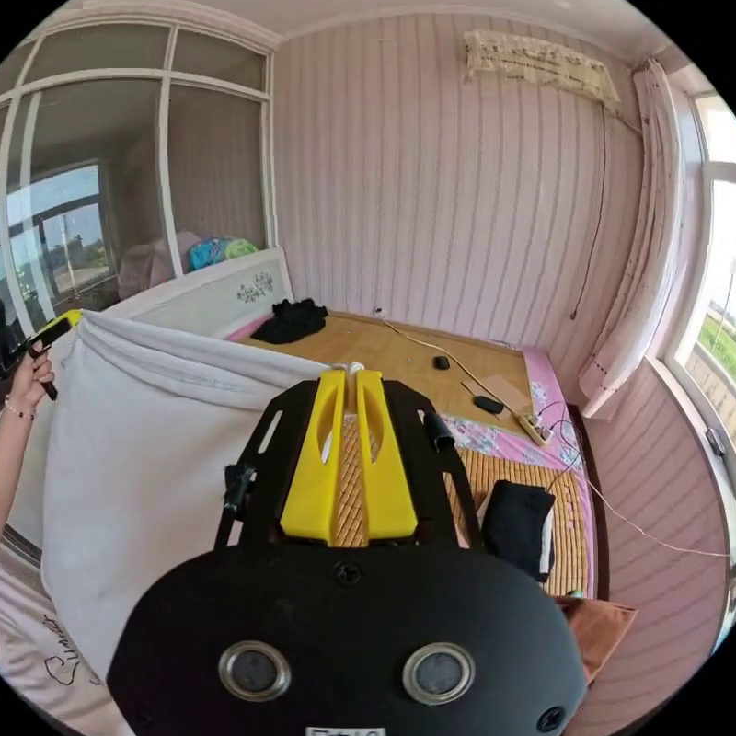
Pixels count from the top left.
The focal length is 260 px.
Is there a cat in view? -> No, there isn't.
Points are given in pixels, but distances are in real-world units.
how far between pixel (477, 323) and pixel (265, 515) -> 157.6 centimetres
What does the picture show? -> A black gripper with yellow fingers in a bright room, with a white sheet being held up at the left over a bed area with a few scattered items.
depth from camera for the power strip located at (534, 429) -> 84.6 centimetres
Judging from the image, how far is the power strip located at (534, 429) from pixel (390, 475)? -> 101.0 centimetres
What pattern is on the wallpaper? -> Vertical stripes
